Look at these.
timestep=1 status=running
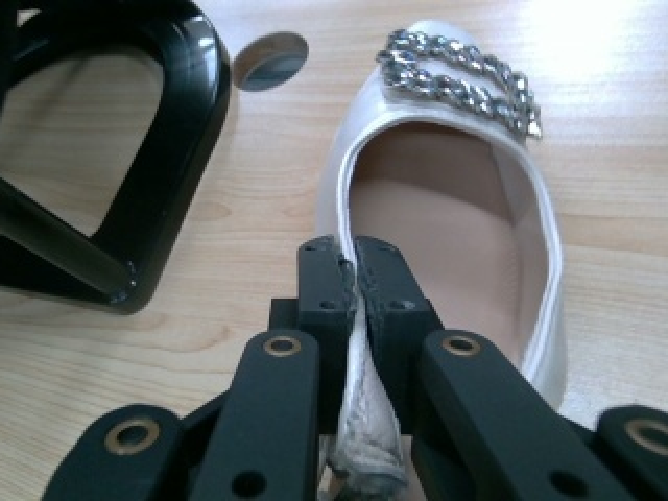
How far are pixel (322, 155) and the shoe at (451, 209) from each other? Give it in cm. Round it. Around 7 centimeters
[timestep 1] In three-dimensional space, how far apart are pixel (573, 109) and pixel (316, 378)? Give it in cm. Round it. Around 19 centimeters
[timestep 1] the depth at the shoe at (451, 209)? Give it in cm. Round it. Around 18 centimeters
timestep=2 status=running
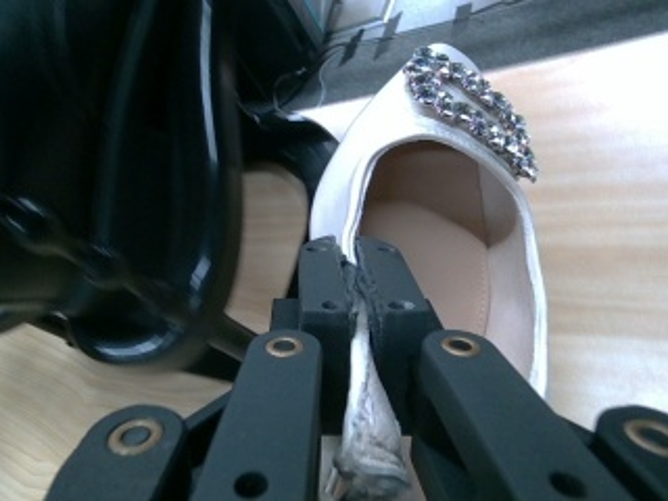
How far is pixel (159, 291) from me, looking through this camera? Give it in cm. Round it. Around 18 centimeters
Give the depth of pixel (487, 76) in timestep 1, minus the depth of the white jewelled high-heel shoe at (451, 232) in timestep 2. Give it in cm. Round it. -3 centimeters
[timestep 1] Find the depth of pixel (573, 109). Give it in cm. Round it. Around 20 centimeters
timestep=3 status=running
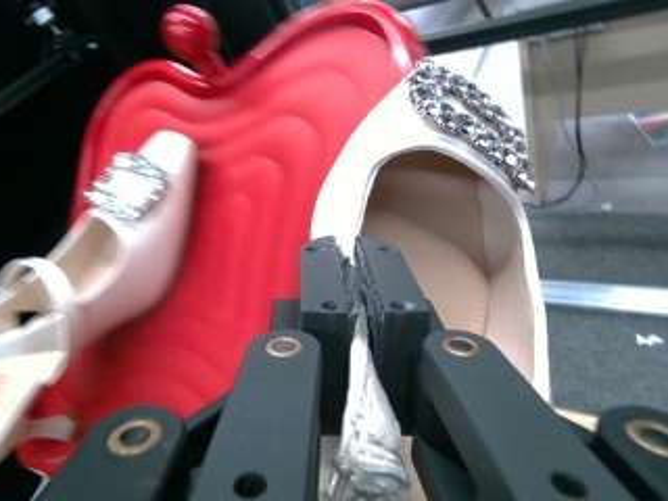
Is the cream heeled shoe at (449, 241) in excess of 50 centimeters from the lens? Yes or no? No
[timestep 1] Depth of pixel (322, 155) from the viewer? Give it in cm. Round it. Around 22 centimeters
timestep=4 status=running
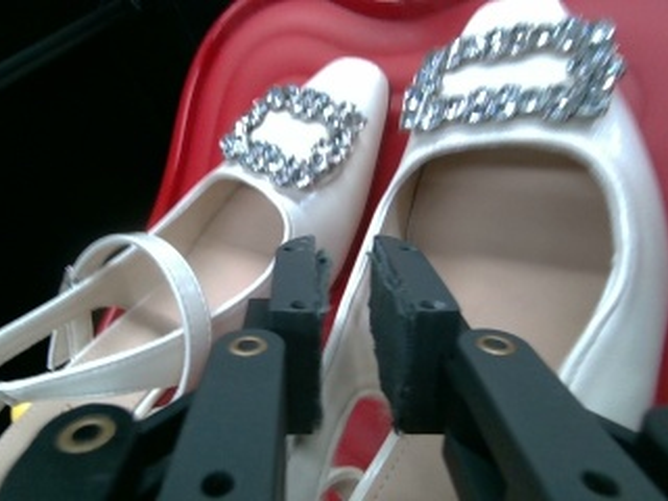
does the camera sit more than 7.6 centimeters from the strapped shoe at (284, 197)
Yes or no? Yes
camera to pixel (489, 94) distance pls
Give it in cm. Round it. Around 13 centimeters
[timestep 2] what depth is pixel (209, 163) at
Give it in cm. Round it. Around 20 centimeters
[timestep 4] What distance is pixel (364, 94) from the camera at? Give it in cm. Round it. Around 17 centimeters
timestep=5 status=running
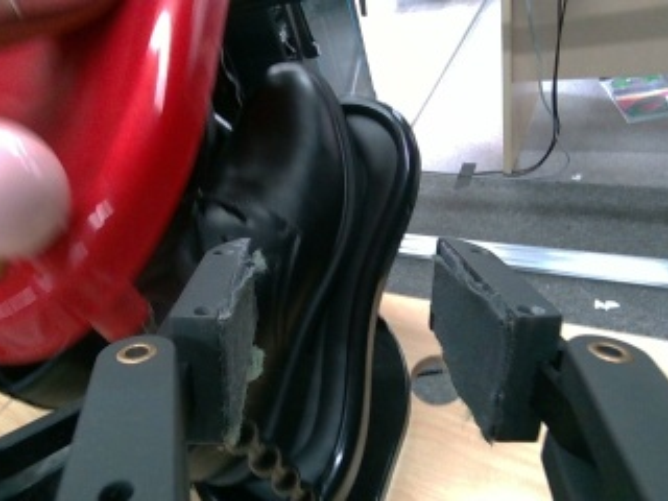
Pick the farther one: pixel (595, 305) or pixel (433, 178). Pixel (433, 178)
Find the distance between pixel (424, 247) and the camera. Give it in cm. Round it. Around 141 centimeters
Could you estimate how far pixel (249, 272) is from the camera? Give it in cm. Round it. Around 9 centimeters
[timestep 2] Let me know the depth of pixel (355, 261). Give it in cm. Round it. Around 12 centimeters
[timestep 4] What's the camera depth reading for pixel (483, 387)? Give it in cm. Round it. Around 7 centimeters
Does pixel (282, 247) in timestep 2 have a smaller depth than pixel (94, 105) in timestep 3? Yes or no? Yes
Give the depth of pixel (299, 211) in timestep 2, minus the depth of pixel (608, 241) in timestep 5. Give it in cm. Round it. -92 centimeters
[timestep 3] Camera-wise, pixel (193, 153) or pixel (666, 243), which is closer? Pixel (193, 153)
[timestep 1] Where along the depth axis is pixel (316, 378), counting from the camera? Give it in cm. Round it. Around 7 centimeters
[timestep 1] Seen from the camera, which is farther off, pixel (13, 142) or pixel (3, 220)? Pixel (13, 142)
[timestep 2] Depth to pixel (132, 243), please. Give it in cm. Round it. Around 20 centimeters
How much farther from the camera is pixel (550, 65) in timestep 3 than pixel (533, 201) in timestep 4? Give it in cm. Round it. 111 centimeters
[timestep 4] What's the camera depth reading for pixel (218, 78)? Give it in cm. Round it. Around 27 centimeters
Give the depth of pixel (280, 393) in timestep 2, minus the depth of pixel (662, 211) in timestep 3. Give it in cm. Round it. -136 centimeters
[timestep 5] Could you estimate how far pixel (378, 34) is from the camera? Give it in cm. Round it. Around 246 centimeters
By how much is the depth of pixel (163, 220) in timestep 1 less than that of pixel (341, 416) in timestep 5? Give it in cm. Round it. 6 centimeters
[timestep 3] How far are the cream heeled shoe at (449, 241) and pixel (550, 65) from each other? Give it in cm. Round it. Around 131 centimeters
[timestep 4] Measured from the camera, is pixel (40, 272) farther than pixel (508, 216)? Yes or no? Yes
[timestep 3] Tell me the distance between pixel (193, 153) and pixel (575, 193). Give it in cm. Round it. Around 161 centimeters
